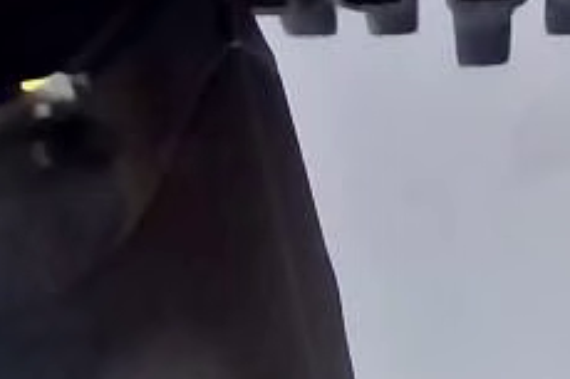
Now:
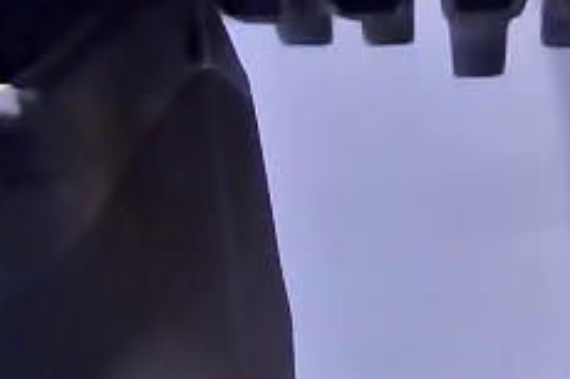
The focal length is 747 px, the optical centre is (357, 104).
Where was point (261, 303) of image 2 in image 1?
on the gripper
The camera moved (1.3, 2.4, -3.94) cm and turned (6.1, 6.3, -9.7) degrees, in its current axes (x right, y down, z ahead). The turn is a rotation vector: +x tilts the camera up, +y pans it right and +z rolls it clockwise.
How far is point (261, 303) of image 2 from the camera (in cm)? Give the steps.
Match in image 1: it moves with the camera, so can't triangulate
Estimated depth ≈ 8.0 cm
